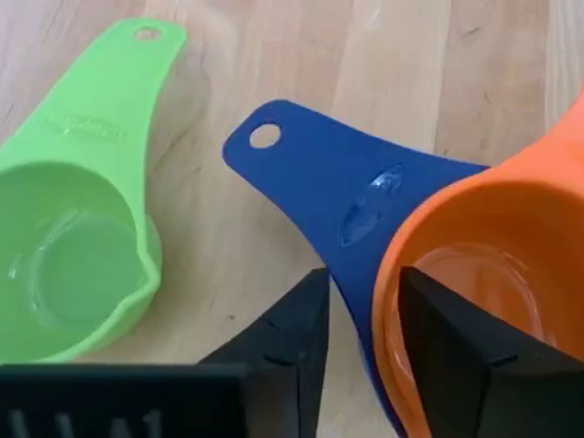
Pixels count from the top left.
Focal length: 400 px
Question: On a mirror-reversed display of this view, which side of the green cup at (49, 257) would the orange measuring cup at (546, 280) show up on, left or right?
Answer: left

Question: To drag the green cup at (49, 257) away from the navy cup at (340, 183), should I pull it rightward in the picture?
Answer: no

Question: To stop the navy cup at (340, 183) from being pushed sideways into the orange measuring cup at (546, 280), which side of the navy cup at (340, 183) should a stopper go on, left or right, as the camera sees it?
Answer: right

Question: Counting pixel rows from the top of the image, which of the navy cup at (340, 183) or the orange measuring cup at (546, 280) has the higher row index?
Answer: the orange measuring cup

